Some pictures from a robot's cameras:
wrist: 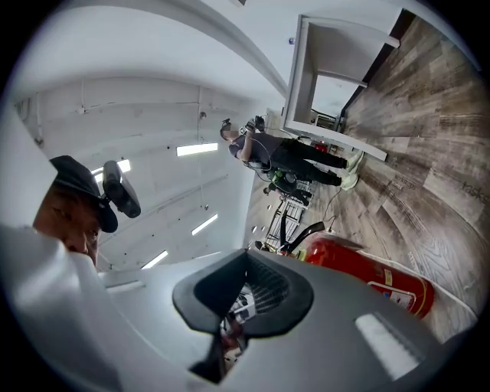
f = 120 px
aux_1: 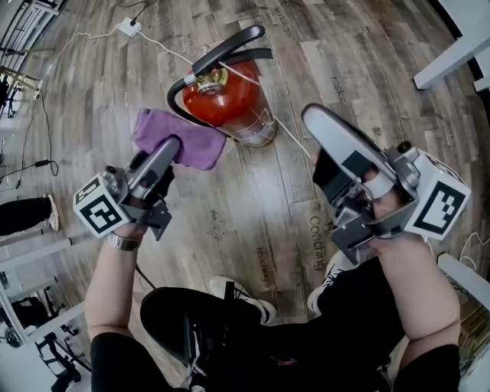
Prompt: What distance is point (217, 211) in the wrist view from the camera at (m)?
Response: 5.16 m.

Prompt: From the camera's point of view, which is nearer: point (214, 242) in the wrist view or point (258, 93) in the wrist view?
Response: Point (258, 93) in the wrist view.

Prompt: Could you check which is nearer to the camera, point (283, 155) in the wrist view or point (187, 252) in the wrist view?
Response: Point (283, 155) in the wrist view.

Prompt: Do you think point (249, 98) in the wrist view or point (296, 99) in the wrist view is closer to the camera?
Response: Point (296, 99) in the wrist view.

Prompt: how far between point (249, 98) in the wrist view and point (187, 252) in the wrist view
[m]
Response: 6.35 m.

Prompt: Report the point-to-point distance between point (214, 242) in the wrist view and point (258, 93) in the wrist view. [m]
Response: 6.73 m.

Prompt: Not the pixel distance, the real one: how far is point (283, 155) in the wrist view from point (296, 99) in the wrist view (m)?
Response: 0.52 m.

